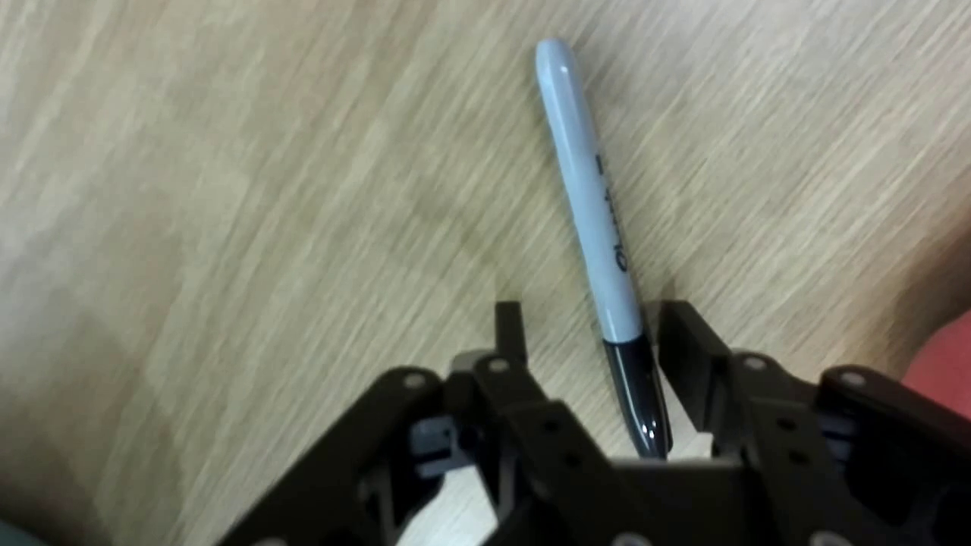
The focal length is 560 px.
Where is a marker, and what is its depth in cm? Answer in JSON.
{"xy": [557, 74], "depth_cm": 14.0}
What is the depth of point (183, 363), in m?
0.17
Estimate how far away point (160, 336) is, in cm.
16.6
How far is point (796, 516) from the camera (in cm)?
7.3
